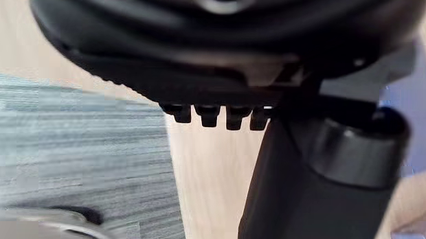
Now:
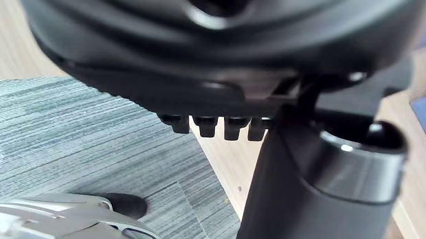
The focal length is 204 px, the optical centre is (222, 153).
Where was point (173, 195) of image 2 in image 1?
[127, 237]
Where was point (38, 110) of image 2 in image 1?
[19, 109]
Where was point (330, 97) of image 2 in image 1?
moved
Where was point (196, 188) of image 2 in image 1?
[155, 235]
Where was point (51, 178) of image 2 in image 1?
[0, 185]
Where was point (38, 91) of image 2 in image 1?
[28, 91]
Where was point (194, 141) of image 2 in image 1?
[171, 182]
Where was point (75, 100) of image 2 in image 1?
[63, 109]
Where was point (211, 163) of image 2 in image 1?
[182, 209]
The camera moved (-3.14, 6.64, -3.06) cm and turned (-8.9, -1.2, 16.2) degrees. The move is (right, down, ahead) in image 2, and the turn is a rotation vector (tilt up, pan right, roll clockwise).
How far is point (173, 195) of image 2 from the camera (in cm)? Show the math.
Match in image 1: (127, 237)
Lens distortion: small
Corrected for the turn = (127, 237) rotated by (8.9, 1.2, -16.2) degrees = (158, 222)
Parallax in y = 222 - 195 = 27 px
Pixels from centre = 222 - 153 = 69 px
Depth = (focal length * move down - pixels from centre * move ahead) / parallax = (204 * 6.64 - 69 * (-3.06)) / 27 = (1354.56 - (-211.14)) / 27 = 1565.7 / 27 = 58.0 cm
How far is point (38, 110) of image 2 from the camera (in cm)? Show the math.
Match in image 1: (19, 109)
Lens distortion: small
Corrected for the turn = (19, 109) rotated by (8.9, 1.2, -16.2) degrees = (14, 136)
Parallax in y = 136 - 110 = 26 px
Pixels from centre = 136 - 153 = -17 px
Depth = (focal length * move down - pixels from centre * move ahead) / parallax = (204 * 6.64 - (-17) * (-3.06)) / 26 = (1354.56 - 52.02) / 26 = 1302.54 / 26 = 50.1 cm
